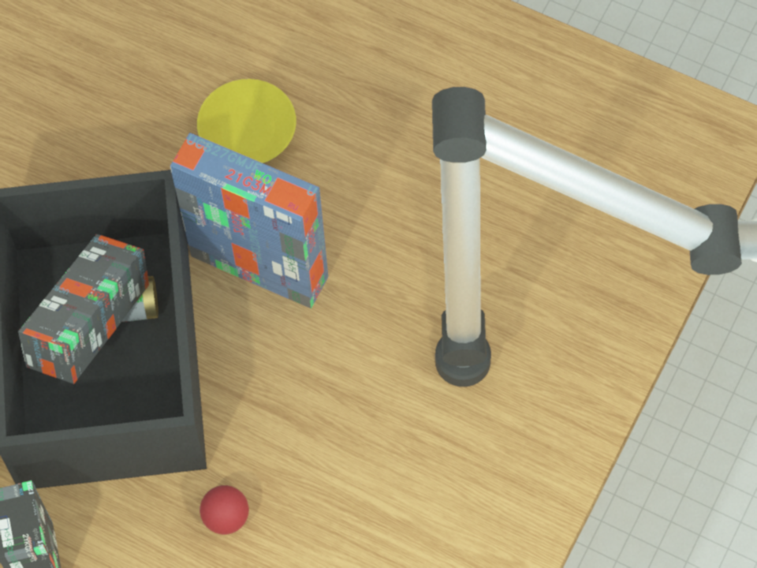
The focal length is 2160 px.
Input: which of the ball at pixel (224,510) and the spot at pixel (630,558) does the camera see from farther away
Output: spot at pixel (630,558)
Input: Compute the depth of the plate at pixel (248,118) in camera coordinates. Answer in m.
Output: 3.20
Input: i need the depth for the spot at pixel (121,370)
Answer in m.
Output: 3.04
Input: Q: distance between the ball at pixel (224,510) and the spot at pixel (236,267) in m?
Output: 0.37
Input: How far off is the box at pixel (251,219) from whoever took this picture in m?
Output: 2.89
